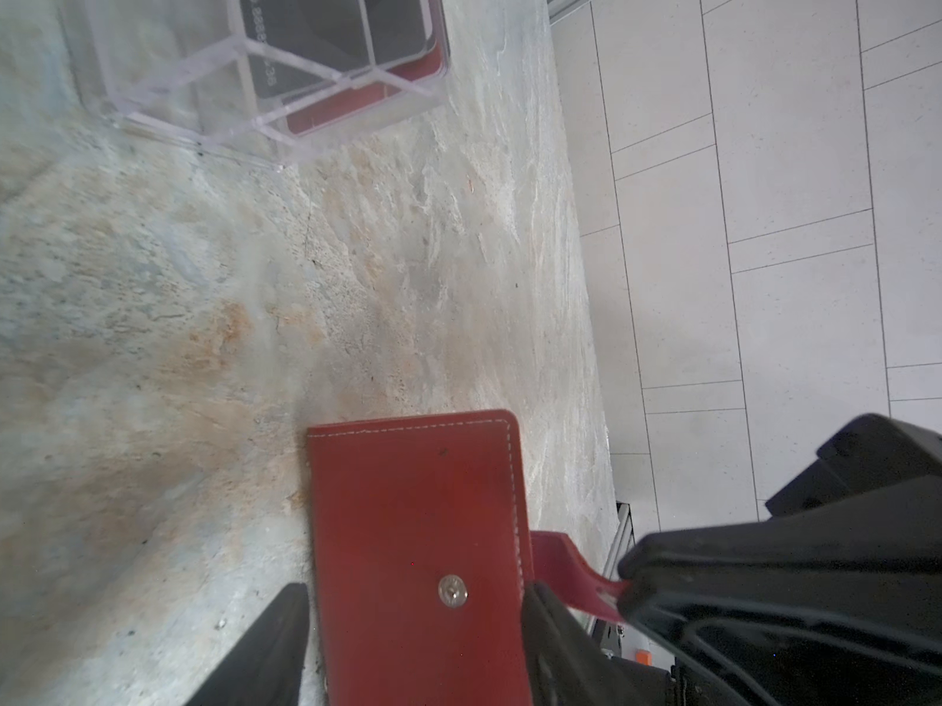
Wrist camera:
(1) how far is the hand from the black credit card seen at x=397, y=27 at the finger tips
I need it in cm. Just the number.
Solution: 14.6
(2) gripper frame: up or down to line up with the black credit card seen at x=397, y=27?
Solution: up
